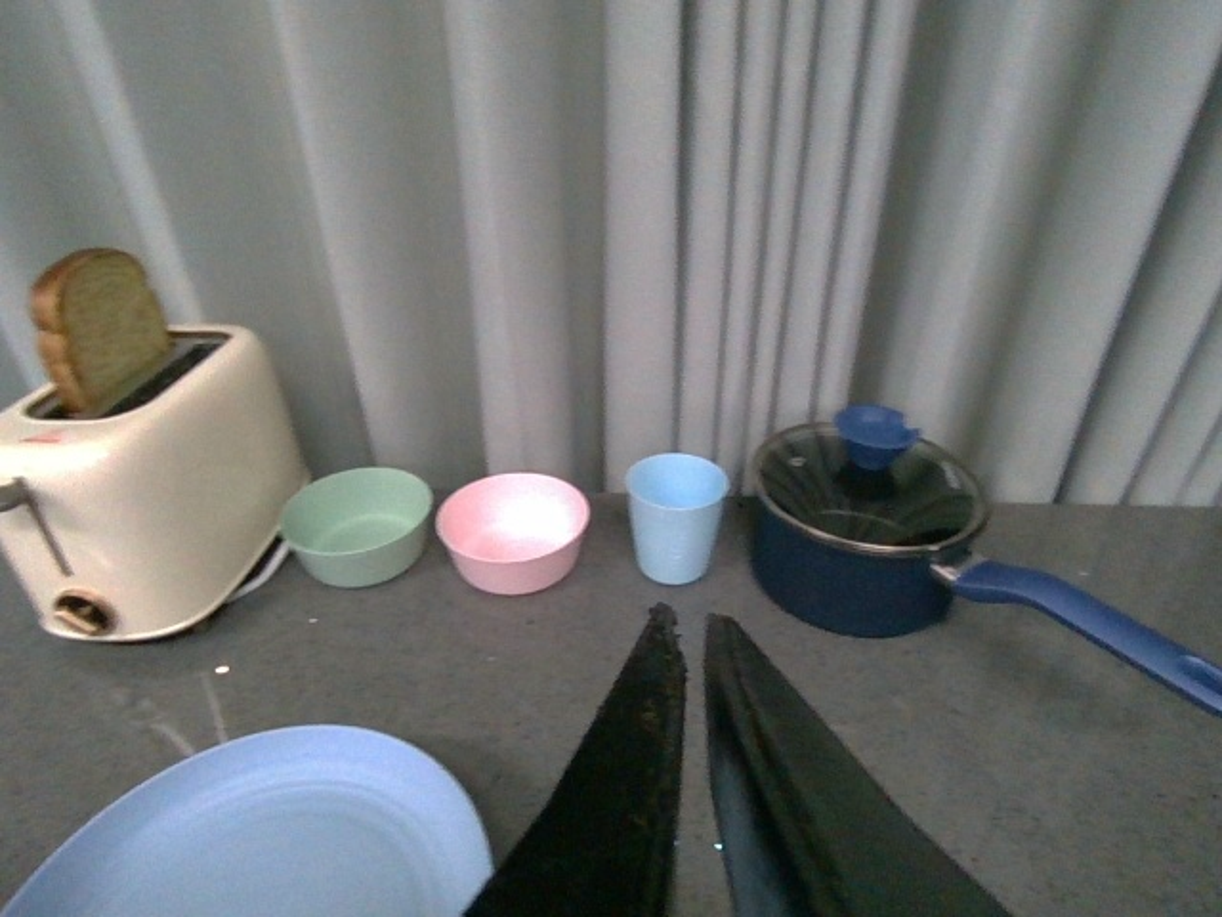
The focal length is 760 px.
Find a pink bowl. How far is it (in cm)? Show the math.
Pixel: (510, 530)
Opposite edges: (438, 533), (583, 533)
Span in pixels = 583 - 438 = 145 px
Physical span ≈ 11.2 cm
Distance = focal length × physical span / span in pixels = 760 × 11.2 / 145 = 58.7 cm
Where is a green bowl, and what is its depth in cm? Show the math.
Pixel: (354, 526)
Opposite edges: (281, 528), (426, 528)
Span in pixels = 426 - 281 = 145 px
Physical span ≈ 11.2 cm
Distance = focal length × physical span / span in pixels = 760 × 11.2 / 145 = 58.7 cm
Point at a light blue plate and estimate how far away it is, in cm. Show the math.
Pixel: (298, 820)
Opposite edges: (88, 821), (480, 821)
Span in pixels = 480 - 88 = 392 px
Physical span ≈ 19.5 cm
Distance = focal length × physical span / span in pixels = 760 × 19.5 / 392 = 37.8 cm
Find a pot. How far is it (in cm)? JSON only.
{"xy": [871, 514], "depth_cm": 52.6}
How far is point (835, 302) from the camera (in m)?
0.594
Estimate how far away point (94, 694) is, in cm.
49.7
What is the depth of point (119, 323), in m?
0.534
